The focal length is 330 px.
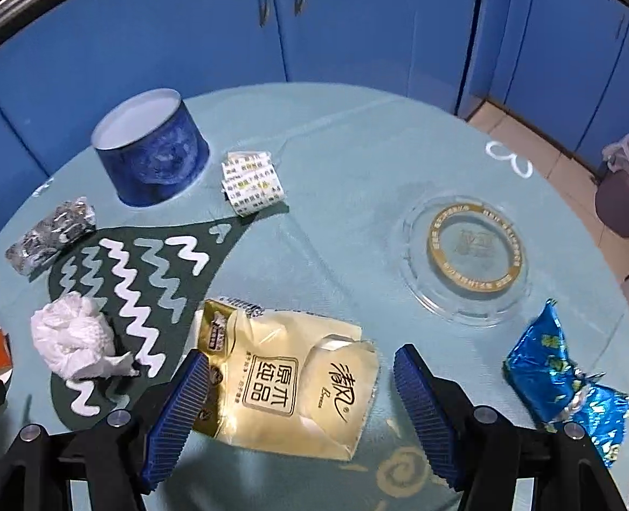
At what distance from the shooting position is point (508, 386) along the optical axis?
0.434 feet

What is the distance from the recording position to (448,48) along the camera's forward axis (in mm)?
744

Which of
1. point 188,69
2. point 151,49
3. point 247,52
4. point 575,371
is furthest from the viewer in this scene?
point 247,52

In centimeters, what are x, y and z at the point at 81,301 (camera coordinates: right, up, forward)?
(-12.6, -2.4, 14.6)

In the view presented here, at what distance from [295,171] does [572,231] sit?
19.8 cm

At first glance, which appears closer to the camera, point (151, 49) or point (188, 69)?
point (151, 49)

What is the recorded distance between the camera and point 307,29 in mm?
431

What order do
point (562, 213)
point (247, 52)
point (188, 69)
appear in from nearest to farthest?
point (562, 213)
point (188, 69)
point (247, 52)

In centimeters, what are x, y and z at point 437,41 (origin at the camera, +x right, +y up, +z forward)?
(32.2, 55.5, 68.6)

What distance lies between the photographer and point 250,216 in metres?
0.199

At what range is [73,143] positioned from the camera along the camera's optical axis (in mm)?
297

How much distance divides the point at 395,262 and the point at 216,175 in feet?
0.446

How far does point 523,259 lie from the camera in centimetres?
16.1

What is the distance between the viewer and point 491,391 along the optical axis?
5.21 inches

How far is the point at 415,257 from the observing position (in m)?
0.174

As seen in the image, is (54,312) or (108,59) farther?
(108,59)

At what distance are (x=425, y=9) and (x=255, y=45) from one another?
462mm

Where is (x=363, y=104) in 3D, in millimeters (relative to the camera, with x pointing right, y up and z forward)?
(42, 128, 259)

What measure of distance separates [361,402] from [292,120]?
0.215 metres

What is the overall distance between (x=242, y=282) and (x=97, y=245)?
119mm

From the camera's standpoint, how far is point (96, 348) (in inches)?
5.15

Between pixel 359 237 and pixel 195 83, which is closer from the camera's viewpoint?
pixel 359 237

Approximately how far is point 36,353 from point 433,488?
0.245 m
